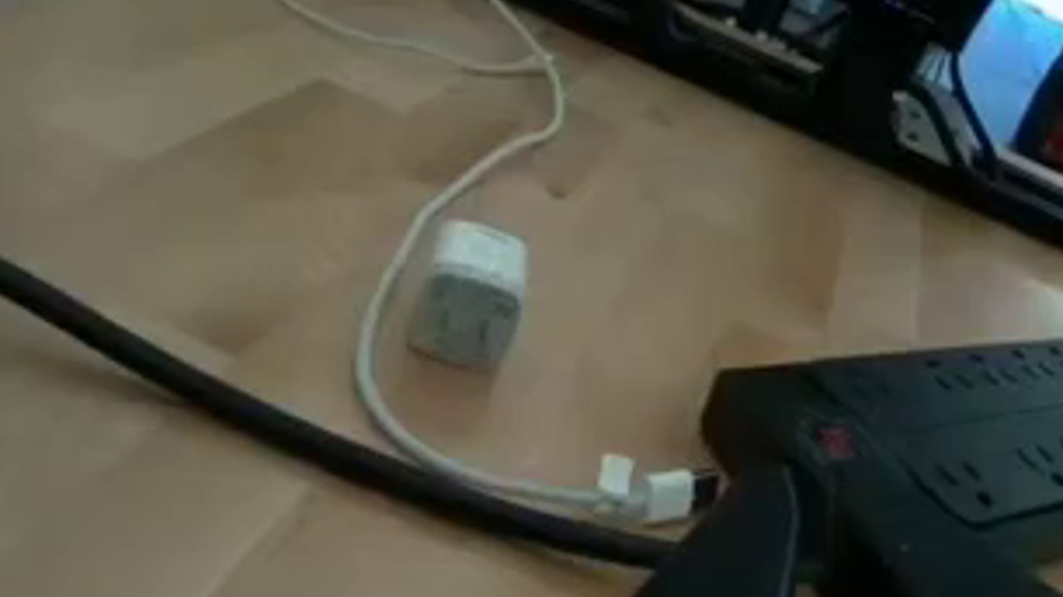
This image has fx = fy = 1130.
1. Would a ruler show the small white cube-shaped charger block near (463, 321) as wider than 3 inches?
No.
2. Could you tell me how long the small white cube-shaped charger block near (463, 321) is in the real world? In inches, please. Just the number.
1.8
3. From the camera, how far is the small white cube-shaped charger block near (463, 321)? In inches, please. Just the number.
14.0
4. For this image, determine the depth of the black power strip near (1057, 439). In inches, please. Just the number.
16.6
